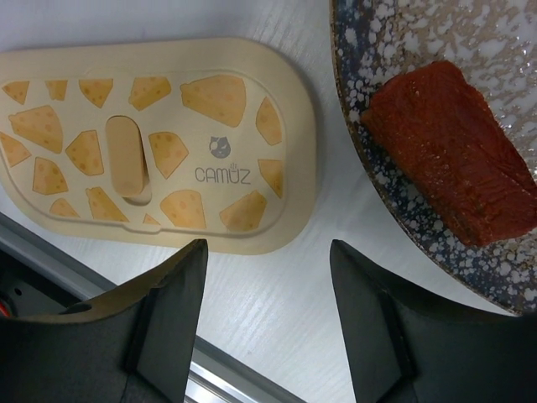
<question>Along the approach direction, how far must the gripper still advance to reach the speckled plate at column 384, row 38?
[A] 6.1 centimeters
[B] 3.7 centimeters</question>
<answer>B</answer>
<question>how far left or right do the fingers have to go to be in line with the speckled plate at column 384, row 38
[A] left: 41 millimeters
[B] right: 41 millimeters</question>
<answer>B</answer>
